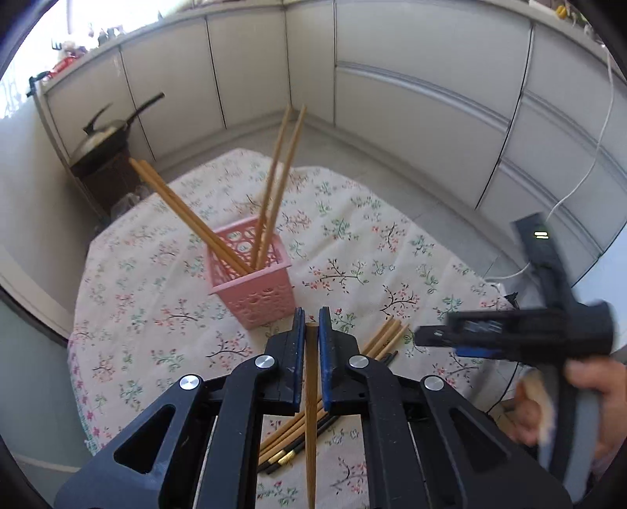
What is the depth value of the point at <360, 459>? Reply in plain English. Roughly 6.9 in.
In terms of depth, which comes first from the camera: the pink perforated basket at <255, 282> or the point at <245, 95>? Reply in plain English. It's the pink perforated basket at <255, 282>.
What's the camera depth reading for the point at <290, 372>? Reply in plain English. Its depth is about 3.0 in.
